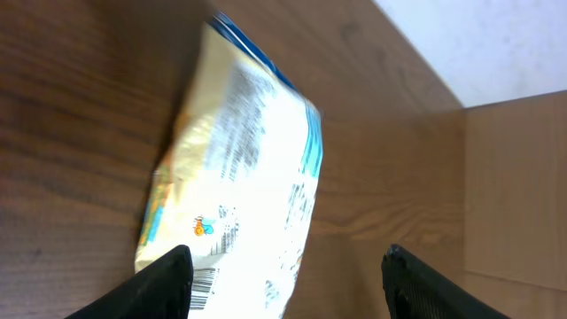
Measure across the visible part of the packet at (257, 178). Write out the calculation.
Real size ≈ 11.1 cm
Endpoints: (164, 157), (316, 192)
Apparent size = √((316 − 164)² + (192 − 157)²) = 156 px
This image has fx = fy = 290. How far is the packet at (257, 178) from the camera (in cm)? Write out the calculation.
Depth = focal length × real size / apparent size = 290 × 11.1 / 156 = 20.6 cm
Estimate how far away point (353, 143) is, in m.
0.368
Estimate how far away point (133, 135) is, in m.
0.188
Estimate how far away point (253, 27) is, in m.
0.263
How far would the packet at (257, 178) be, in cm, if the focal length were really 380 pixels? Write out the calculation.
Depth = focal length × real size / apparent size = 380 × 11.1 / 156 = 27.0 cm
